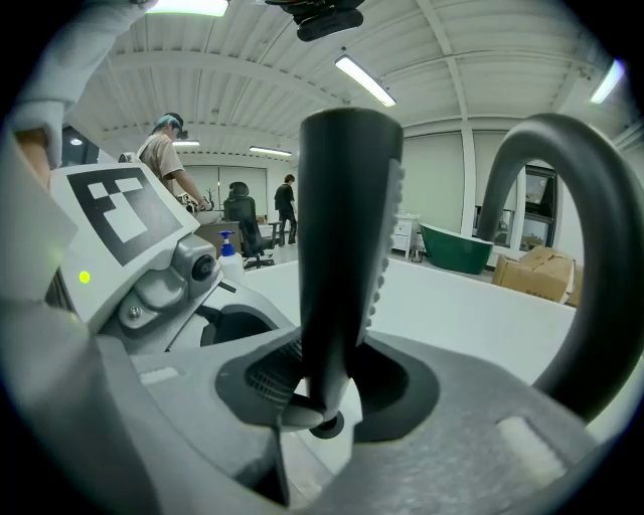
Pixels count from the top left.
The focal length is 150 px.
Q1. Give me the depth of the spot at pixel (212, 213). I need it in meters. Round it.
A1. I'd estimate 1.05 meters.

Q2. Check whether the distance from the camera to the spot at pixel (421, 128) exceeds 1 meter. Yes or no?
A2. yes

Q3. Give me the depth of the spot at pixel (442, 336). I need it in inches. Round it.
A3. Depth: 18 inches.

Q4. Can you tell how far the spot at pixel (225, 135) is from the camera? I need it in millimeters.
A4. 2625 millimeters from the camera.

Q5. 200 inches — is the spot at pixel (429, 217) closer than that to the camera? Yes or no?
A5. yes

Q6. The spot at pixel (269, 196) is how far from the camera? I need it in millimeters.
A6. It's roughly 5130 millimeters from the lens.

